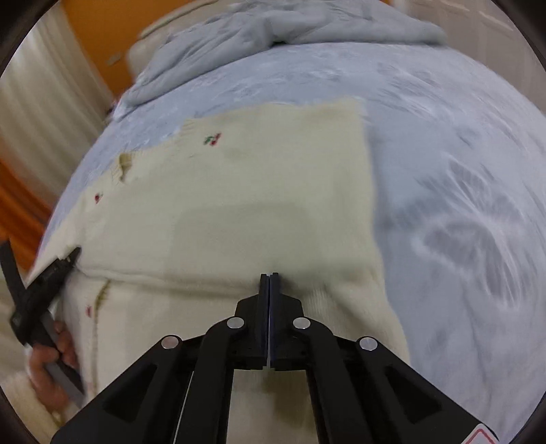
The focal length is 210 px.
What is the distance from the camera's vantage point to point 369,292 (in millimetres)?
102

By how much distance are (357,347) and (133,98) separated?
98.2 centimetres

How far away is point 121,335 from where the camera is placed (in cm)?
12.0

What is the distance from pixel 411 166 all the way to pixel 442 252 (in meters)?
0.08

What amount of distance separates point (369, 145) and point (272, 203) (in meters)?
0.10

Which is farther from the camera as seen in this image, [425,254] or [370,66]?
[370,66]

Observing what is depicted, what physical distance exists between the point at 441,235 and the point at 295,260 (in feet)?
0.33

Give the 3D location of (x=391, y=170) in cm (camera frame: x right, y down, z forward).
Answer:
(9.1, -4.7, 14.3)

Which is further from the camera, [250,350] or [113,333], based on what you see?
[113,333]

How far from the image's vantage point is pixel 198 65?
0.53 metres

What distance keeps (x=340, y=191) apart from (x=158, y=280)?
14.8cm

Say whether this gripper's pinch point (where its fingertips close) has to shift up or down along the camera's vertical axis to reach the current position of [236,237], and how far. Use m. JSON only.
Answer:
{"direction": "up", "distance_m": 0.031}

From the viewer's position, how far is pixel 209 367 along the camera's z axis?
2.03 inches

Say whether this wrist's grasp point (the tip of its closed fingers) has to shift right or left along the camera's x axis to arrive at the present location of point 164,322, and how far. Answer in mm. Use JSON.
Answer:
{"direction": "left", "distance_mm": 78}

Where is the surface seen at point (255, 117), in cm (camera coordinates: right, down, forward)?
(-2.6, -13.8, 22.9)

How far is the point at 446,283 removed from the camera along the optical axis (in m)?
0.09

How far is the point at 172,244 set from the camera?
0.15 metres

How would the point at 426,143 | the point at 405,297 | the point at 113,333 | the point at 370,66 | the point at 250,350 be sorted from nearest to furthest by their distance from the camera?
1. the point at 250,350
2. the point at 405,297
3. the point at 113,333
4. the point at 426,143
5. the point at 370,66

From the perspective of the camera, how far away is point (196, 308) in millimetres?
121

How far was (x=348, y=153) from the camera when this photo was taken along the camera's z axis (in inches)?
6.19

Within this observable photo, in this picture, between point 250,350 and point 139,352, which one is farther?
point 139,352

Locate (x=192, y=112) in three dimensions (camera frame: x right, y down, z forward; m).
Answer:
(-0.153, -0.213, 0.317)

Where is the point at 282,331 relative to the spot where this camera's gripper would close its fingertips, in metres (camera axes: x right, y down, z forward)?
(0.001, 0.003, -0.054)

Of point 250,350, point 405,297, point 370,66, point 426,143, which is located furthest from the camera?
point 370,66

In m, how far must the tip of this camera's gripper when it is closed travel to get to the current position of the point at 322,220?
0.05

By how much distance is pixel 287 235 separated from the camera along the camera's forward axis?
0.13m
